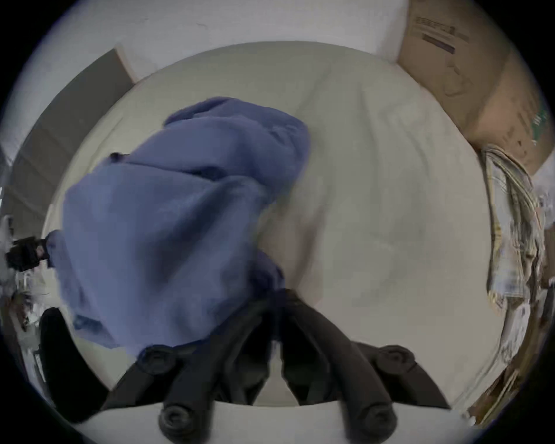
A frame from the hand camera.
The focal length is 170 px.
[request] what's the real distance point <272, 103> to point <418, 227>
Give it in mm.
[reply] 233 mm or so.
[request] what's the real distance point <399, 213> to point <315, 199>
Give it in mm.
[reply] 83 mm or so.
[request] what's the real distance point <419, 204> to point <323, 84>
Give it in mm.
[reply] 243 mm or so.
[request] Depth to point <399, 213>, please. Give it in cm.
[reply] Estimated at 12.9 cm.
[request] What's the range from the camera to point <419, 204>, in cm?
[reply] It's roughly 13.1 cm from the lens.
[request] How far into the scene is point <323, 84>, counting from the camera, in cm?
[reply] The camera is 21.6 cm from point <323, 84>.
